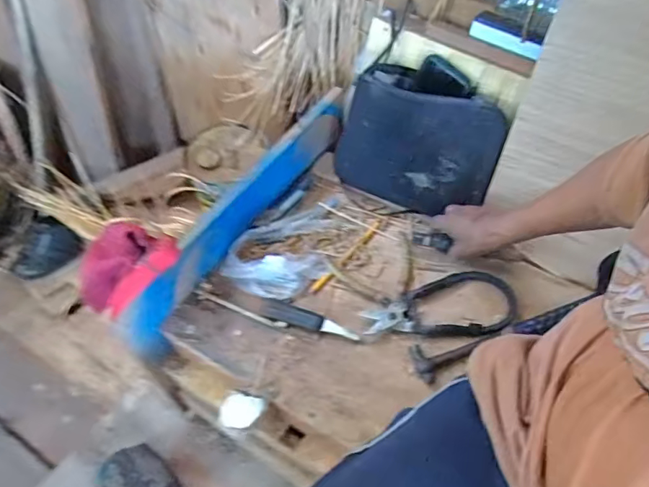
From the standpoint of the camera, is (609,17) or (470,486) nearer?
(470,486)

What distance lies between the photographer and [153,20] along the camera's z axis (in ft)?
3.485

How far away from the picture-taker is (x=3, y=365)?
3.279 ft

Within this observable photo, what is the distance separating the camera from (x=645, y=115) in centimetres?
55.8

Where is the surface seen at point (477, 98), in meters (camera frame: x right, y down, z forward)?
(0.214, -0.202, 0.656)

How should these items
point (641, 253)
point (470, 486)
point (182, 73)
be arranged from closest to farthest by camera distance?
point (641, 253) < point (470, 486) < point (182, 73)

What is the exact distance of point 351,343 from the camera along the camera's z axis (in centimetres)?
63.5

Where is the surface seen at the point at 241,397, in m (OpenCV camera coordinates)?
(-0.103, 0.192, 0.610)

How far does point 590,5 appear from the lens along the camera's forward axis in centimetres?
52.9

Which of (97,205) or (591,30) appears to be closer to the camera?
(591,30)

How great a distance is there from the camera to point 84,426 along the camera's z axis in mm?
906

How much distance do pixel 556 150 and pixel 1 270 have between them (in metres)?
1.169

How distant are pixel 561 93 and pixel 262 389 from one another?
525 mm

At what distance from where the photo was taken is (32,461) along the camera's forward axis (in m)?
0.871

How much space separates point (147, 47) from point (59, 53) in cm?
18.3

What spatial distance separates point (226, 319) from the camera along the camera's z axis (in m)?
0.666

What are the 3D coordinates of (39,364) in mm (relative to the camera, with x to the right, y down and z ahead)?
(-558, 238, 993)

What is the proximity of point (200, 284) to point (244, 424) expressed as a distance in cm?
20.4

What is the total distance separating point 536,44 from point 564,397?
1.586 feet

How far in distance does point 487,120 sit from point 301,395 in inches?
17.39

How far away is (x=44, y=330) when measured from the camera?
3.392 ft

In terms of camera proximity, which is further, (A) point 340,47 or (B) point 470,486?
(A) point 340,47

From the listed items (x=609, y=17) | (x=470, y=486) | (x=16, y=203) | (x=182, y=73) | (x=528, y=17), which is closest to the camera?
(x=470, y=486)
